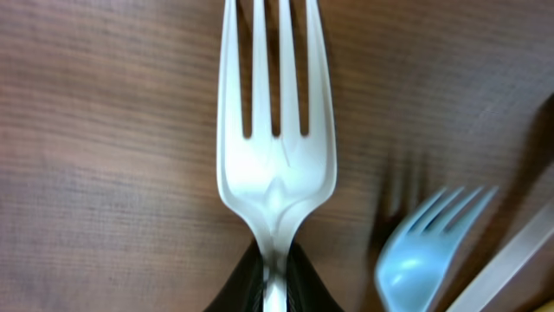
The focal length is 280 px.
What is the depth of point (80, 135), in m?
0.075
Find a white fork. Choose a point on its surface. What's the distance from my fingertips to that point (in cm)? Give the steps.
Where the fingertips would meet: at (274, 256), depth ≈ 9.5 cm
White fork: at (275, 170), depth ≈ 8.1 cm
Ahead = object depth − fingertip depth = 8.1 − 9.5 = -1.4 cm
Right of the fingertips ≈ 0.0 cm
Down from the fingertips ≈ -3.0 cm
Distance = √(ahead² + right² + down²) = √((-1.4)² + 0.0² + (-3.0)²) = 3.3 cm
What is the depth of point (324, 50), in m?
0.070
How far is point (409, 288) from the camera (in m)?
0.098
